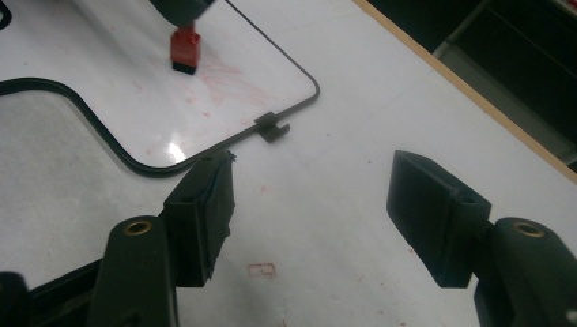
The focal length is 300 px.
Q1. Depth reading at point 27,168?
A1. 12.8 cm.

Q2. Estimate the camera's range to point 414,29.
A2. 152.7 cm.

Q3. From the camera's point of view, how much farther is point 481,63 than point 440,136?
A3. 111.4 cm.

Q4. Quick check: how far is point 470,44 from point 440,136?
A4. 142.5 cm.

